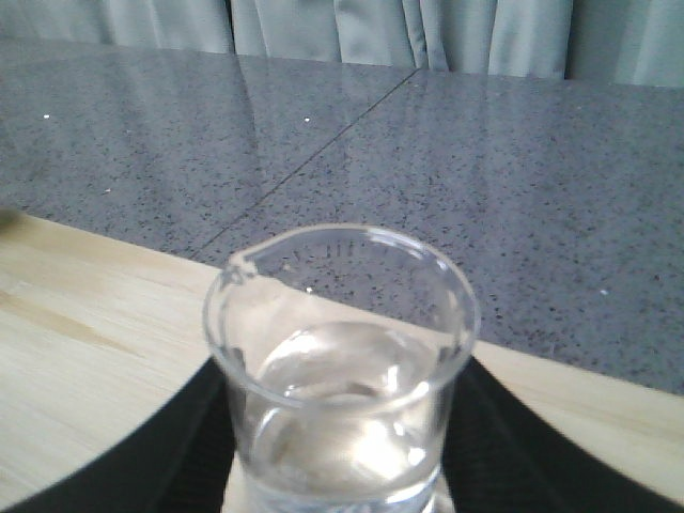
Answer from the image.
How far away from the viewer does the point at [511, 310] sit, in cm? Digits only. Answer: 20.2
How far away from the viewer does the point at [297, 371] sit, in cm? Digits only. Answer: 12.2
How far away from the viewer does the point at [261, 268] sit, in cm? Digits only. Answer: 11.2
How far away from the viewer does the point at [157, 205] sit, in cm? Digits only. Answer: 29.1
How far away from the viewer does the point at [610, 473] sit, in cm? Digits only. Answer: 7.0
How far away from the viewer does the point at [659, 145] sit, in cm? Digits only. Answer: 30.9
